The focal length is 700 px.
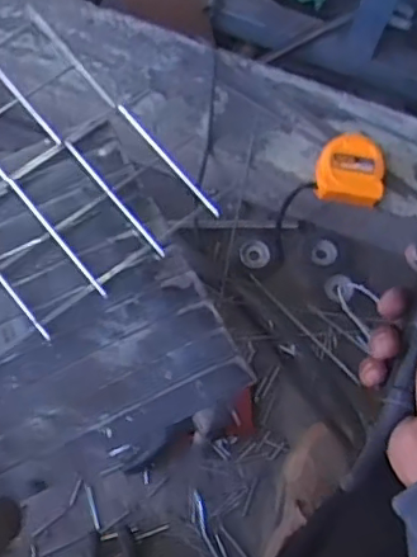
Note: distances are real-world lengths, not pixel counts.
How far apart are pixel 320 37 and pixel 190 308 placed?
0.845 meters

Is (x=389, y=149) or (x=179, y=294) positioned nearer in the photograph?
(x=179, y=294)

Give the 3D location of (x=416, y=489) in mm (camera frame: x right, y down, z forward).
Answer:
(112, 115, 381)

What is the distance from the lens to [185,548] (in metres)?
0.831

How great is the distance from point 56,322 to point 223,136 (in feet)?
1.540

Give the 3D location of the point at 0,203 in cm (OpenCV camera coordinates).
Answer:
(-16.4, -5.8, 54.9)

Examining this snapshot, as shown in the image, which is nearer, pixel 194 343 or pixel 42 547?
pixel 194 343

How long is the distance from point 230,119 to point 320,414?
0.390 m

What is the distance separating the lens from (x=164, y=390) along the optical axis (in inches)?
19.81

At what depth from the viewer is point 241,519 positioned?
85.1cm

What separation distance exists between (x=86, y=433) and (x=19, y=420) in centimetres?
5.0

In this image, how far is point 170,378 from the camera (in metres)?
0.507

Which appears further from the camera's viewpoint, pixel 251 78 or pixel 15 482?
pixel 251 78

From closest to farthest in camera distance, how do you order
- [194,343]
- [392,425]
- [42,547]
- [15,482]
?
[392,425] < [15,482] < [194,343] < [42,547]

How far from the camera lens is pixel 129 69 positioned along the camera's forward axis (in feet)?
3.124

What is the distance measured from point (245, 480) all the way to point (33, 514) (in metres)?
0.268

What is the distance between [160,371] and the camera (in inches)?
20.02

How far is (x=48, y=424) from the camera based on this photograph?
19.36 inches

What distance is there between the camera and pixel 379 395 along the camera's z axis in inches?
16.95

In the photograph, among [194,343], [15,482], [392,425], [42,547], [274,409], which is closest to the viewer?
[392,425]

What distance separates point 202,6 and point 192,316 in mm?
841

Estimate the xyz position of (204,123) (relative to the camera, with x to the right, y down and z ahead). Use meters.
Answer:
(-0.007, -0.193, 0.925)

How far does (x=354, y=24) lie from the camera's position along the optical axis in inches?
45.76
